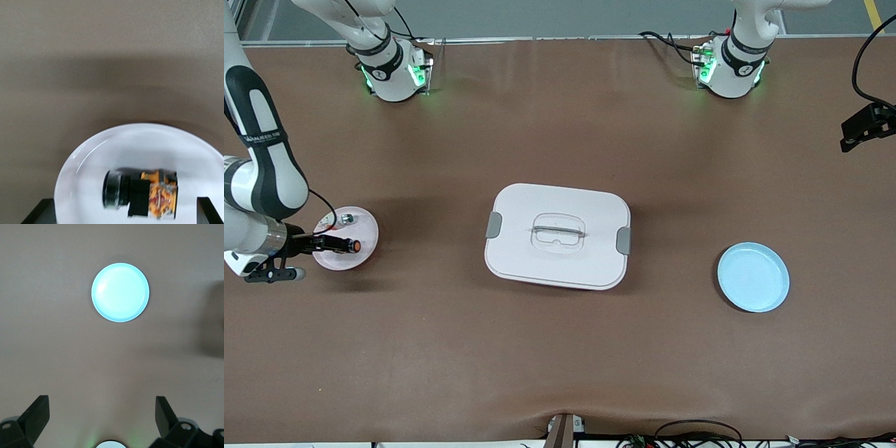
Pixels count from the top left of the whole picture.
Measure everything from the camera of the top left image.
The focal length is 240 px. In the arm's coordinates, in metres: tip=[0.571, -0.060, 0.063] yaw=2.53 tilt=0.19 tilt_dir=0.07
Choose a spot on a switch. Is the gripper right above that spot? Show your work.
Switch: pixel (141, 193)
Spot straight below the gripper: (140, 158)
Gap right in the image ≈ 0.003 m
Gap up in the image ≈ -0.025 m
Image right, in the arm's axes = (cos(yaw), sin(yaw)) = (cos(2.53), sin(2.53)) = (-0.819, 0.574)
Image up, in the arm's axes = (-sin(yaw), cos(yaw)) = (-0.574, -0.819)
Move = gap right * image right + gap up * image up = 0.003 * (-0.819, 0.574) + (-0.025) * (-0.574, -0.819) = (0.012, 0.022) m
New position = tip + move = (0.571, -0.060) + (0.012, 0.022) = (0.583, -0.038) m
Distance to move = sqrt(0.012^2 + 0.022^2) = 0.025 m
Lined up (within 0.02 m)? 0.025 >= 0.02, so no
